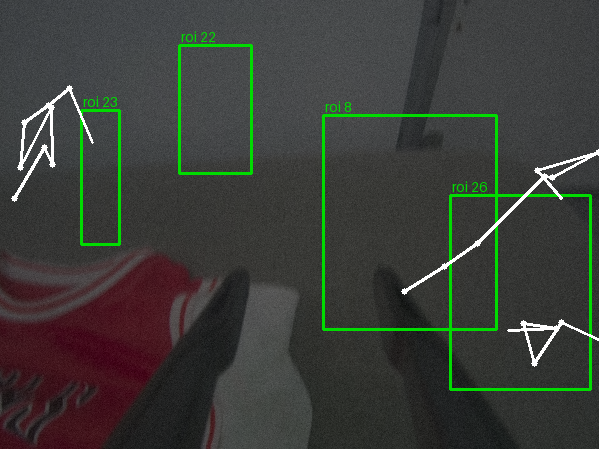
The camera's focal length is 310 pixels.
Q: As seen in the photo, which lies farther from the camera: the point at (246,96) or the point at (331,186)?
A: the point at (246,96)
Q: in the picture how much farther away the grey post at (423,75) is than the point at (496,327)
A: 29.4 centimetres
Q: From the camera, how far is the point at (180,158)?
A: 57.3 centimetres
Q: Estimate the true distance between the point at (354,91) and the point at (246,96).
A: 17.5 centimetres
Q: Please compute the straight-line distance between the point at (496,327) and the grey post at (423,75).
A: 45.4 centimetres
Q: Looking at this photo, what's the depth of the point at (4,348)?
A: 22.3 centimetres
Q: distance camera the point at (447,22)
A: 47.0 centimetres
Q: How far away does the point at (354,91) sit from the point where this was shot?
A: 50.0 centimetres
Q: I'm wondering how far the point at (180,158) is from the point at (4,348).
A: 41.0 centimetres
